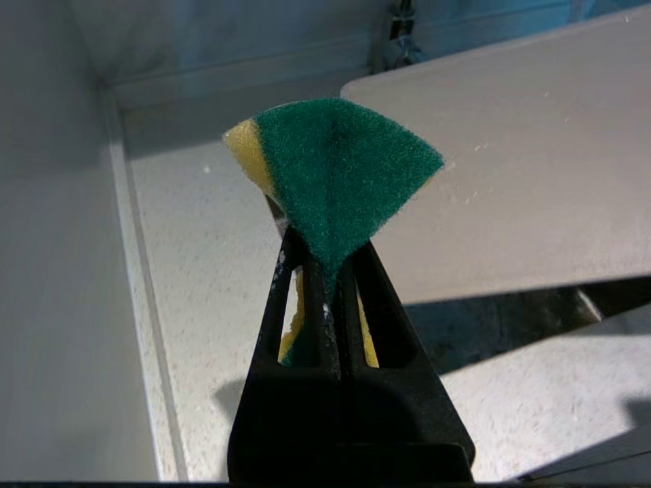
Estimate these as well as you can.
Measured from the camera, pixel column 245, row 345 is 44 cm away.
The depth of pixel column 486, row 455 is 40 cm.
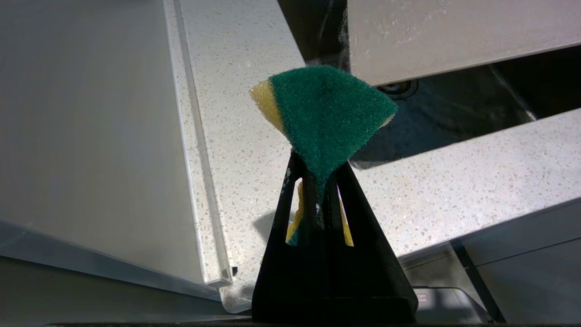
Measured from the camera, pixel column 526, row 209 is 30 cm away.
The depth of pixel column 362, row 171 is 33 cm.
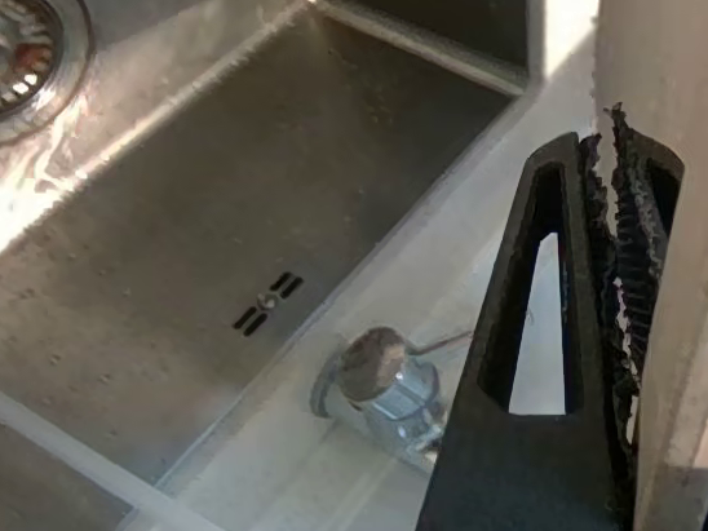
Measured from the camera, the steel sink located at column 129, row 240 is 58 cm away.
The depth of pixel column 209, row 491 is 50 cm.
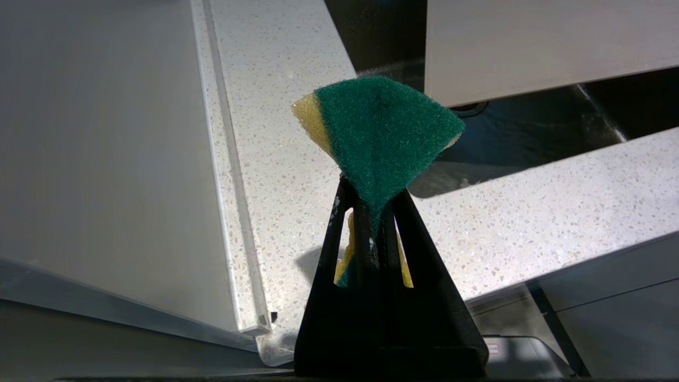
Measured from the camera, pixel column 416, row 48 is 70 cm away.
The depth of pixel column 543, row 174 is 34 cm.
